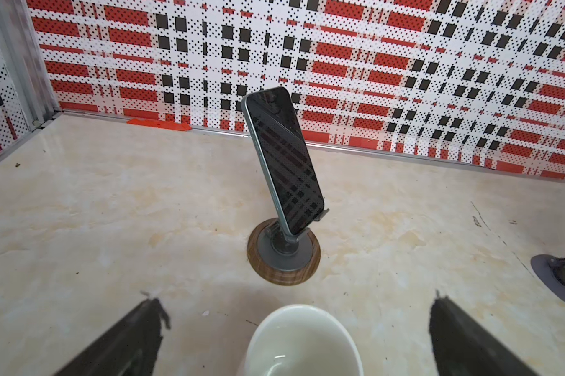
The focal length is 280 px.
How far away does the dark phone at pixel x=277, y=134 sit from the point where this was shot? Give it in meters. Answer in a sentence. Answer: Seen from the camera, the dark phone at pixel x=277, y=134 lies at a depth of 0.300m.
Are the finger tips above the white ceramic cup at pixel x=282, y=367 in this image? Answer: Yes.
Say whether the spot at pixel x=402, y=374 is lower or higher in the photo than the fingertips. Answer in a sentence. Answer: In the photo, the spot at pixel x=402, y=374 appears lower than the fingertips.
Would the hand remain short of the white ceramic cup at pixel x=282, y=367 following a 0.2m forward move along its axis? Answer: no
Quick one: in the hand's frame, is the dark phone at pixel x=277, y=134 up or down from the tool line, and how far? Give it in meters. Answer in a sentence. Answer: For the arm to point straight at the dark phone at pixel x=277, y=134, its up/down shift in the end effector's frame is 0.029m down.
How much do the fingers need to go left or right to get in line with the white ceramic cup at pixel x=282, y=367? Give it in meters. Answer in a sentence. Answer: Relative to the jaws, the side-to-side position of the white ceramic cup at pixel x=282, y=367 is 0.010m to the left.
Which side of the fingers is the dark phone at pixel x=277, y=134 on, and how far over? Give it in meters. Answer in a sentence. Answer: The arm's lateral step to align the jaws with the dark phone at pixel x=277, y=134 is 0.017m to the left.
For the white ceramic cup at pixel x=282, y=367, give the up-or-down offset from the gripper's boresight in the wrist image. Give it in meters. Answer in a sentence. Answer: In the gripper's frame, the white ceramic cup at pixel x=282, y=367 sits relative to its pointing line, up or down, at 0.186m down.
